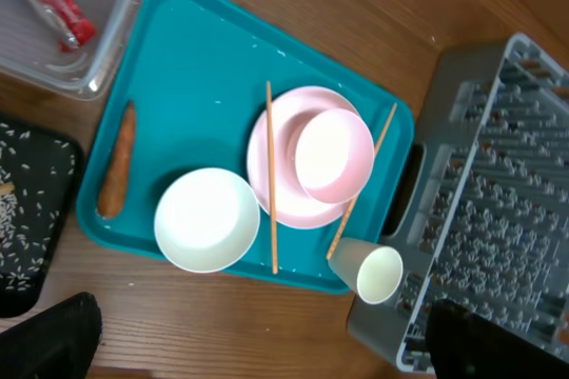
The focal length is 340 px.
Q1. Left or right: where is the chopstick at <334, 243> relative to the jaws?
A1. right

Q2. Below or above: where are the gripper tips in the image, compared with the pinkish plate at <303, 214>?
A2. Below

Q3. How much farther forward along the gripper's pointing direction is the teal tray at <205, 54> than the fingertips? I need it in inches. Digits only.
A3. 13.8

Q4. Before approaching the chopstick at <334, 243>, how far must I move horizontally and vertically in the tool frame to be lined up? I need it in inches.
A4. right by 3.8, then down by 8.0

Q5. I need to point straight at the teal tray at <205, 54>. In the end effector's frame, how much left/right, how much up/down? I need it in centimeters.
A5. left by 6.8, then up by 4.1

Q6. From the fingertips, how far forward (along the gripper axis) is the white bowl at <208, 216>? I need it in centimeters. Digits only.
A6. 28.0

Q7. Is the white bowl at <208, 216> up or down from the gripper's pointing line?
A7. down

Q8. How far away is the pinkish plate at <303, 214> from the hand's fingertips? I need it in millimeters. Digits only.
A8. 382

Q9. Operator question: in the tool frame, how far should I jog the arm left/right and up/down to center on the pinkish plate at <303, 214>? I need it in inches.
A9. right by 2.1, then down by 6.5

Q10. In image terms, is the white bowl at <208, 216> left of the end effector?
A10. Yes

